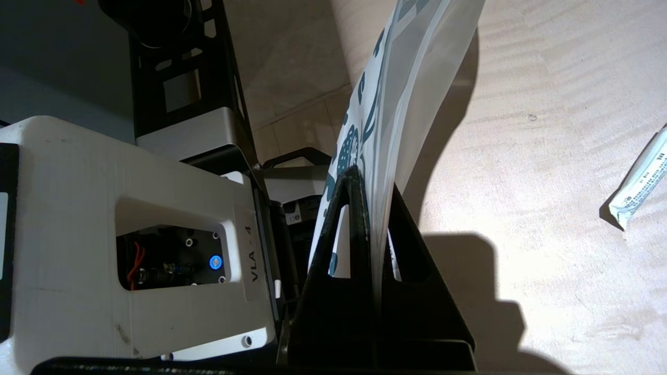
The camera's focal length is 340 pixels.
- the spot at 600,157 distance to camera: 20 cm
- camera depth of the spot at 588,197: 20 cm
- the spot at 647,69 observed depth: 20 cm
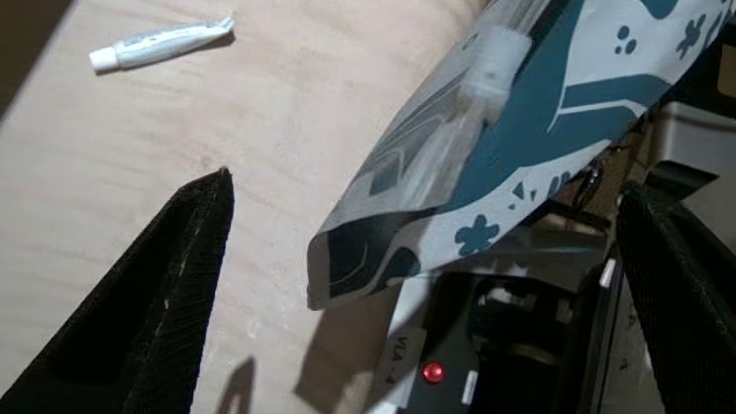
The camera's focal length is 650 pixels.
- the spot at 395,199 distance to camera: 17 cm
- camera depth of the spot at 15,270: 29 cm
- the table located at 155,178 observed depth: 31 cm
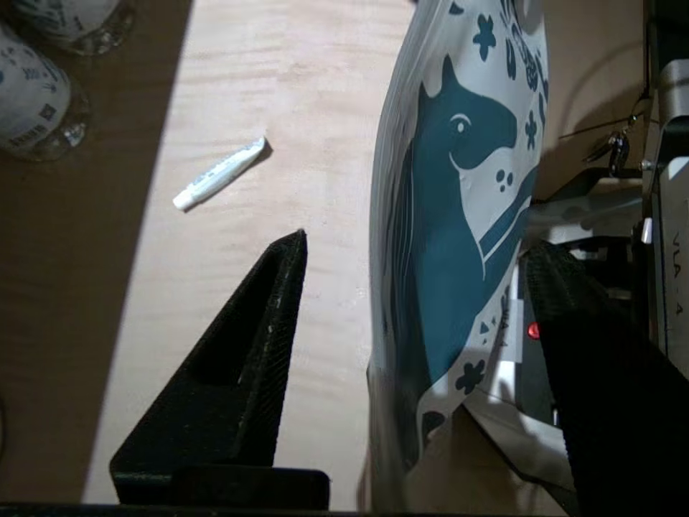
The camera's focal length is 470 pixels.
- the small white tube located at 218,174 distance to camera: 31 cm
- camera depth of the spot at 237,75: 34 cm
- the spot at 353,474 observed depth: 25 cm
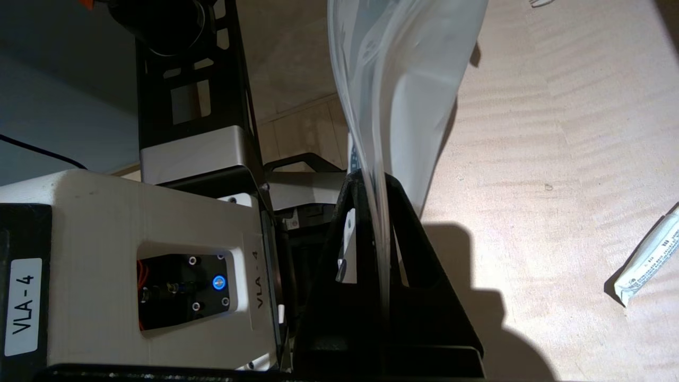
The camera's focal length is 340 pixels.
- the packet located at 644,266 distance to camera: 20 cm
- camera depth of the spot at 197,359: 25 cm
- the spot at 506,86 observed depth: 25 cm
